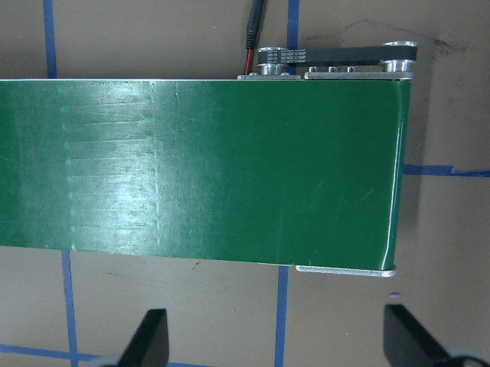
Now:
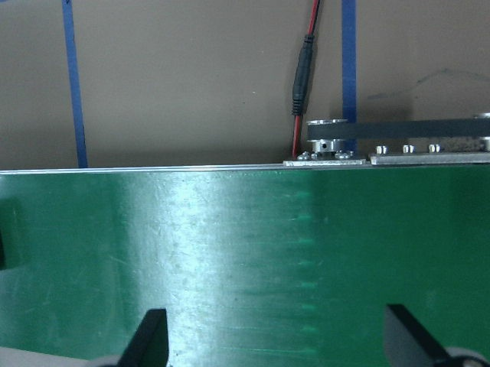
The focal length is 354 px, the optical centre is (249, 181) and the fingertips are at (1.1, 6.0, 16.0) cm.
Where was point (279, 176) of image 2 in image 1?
[231, 86]
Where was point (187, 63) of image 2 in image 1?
out of view
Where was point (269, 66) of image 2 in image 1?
[229, 6]
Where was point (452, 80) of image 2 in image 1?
[371, 28]
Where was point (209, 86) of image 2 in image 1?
[175, 20]
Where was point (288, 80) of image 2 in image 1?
[244, 19]
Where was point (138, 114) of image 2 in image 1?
[108, 40]
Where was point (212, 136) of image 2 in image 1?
[176, 63]
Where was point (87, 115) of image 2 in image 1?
[59, 40]
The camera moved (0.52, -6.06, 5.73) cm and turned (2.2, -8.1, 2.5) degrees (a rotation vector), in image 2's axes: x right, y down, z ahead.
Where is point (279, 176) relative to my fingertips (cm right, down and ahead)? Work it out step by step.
Match in image 1: (231, 86)
Lens distortion: small
Without the rotation = (231, 86) rotated by (-2.2, 8.1, -2.5) degrees = (277, 100)
Parallax in y = 100 - 176 = -76 px
Pixels from centre = 100 - 181 = -81 px
Depth = (focal length · move down - pixels from centre · move ahead) / parallax = (354 · (-6.06) - (-81) · 5.73) / (-76) = (-2145.24 - (-464.13)) / (-76) = -1681.11 / (-76) = 22.1 cm
Right of the camera = (x - centre x) · depth / focal length = (279 - 249) · 22.1 / 354 = 1.9 cm
Down from the camera = (y - centre y) · depth / focal length = (176 - 181) · 22.1 / 354 = -0.3 cm
Offset = (right, down, depth) - fingertips = (1.9, -0.3, 22.1) - (1.1, 6.0, 16.0) = (0.8, -6.3, 6.1) cm
Is that point where the fingertips would close? no
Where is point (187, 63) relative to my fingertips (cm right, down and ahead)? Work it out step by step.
Match in image 1: out of view, so can't triangulate
Estimated depth ≈ 29.5 cm
Right of the camera = (x - centre x) · depth / focal length = (187 - 249) · 29.5 / 354 = -5.2 cm
Down from the camera = (y - centre y) · depth / focal length = (63 - 181) · 29.5 / 354 = -9.8 cm
Offset = (right, down, depth) - fingertips = (-5.2, -9.8, 29.5) - (1.1, 6.0, 16.0) = (-6.3, -15.8, 13.5) cm
Is that point where the fingertips would close? no
